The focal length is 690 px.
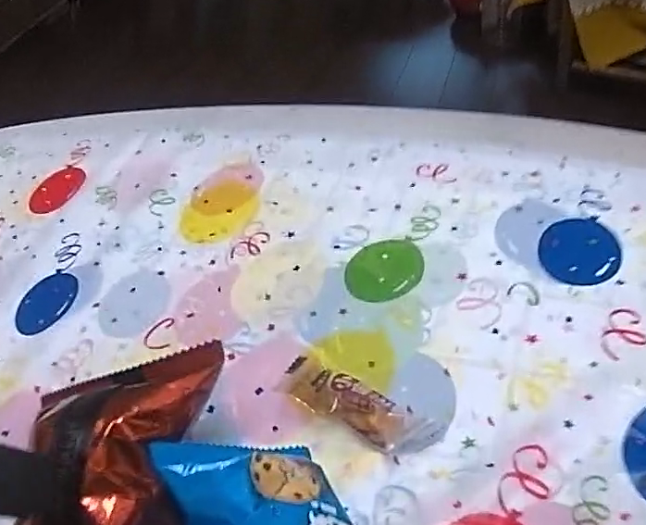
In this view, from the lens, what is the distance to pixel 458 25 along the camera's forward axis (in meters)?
2.259

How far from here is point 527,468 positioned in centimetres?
23.7

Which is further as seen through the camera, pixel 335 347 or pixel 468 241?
pixel 468 241

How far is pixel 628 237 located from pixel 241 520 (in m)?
0.237

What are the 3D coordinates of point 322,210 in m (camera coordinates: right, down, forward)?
(0.000, -0.028, 0.366)

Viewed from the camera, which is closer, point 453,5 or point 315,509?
point 315,509

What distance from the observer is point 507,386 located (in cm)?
26.7

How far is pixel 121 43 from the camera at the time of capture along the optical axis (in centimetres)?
248.3

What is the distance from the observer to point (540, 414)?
0.837 feet

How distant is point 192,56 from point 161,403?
2241 mm

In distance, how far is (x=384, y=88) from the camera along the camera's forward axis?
196.2cm

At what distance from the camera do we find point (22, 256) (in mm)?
377

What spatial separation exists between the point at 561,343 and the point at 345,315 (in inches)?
3.77

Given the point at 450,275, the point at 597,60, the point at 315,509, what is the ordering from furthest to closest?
the point at 597,60 → the point at 450,275 → the point at 315,509

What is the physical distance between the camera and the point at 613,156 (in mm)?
382

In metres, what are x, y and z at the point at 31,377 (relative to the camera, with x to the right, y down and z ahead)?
(-0.140, 0.050, 0.306)

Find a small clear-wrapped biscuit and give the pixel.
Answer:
[357,406]

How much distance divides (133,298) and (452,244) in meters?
0.159
